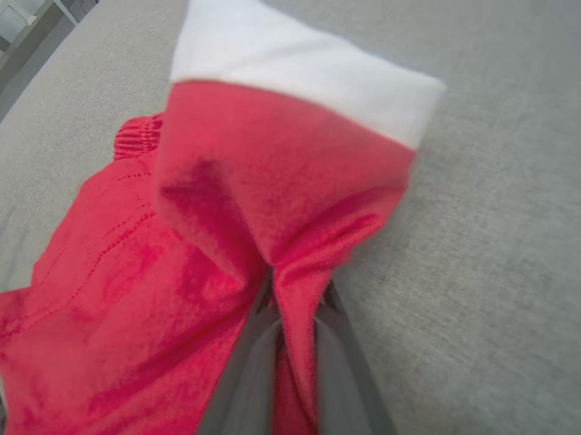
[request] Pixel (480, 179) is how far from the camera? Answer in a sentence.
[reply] The distance from the camera to pixel (480, 179) comes out to 97 mm.
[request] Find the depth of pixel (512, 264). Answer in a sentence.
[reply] In camera coordinates, pixel (512, 264) has a depth of 83 mm.
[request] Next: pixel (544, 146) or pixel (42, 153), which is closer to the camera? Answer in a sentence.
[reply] Of pixel (544, 146) and pixel (42, 153), the camera is closer to pixel (544, 146).
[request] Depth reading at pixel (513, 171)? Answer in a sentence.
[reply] Pixel (513, 171) is at a depth of 94 mm.
